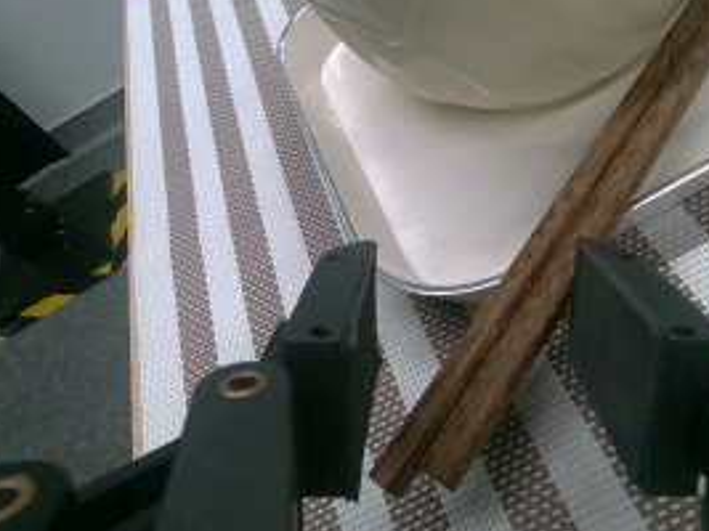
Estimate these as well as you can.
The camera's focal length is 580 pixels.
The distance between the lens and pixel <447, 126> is 172 mm.
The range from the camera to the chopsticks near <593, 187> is 106 mm.
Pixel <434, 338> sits 140 mm from the camera.
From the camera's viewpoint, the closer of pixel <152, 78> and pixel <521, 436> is pixel <521, 436>.
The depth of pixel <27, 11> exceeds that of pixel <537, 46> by 1142 mm.
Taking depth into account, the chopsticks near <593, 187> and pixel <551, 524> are 65 mm apart.
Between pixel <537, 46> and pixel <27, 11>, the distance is 1434 mm.
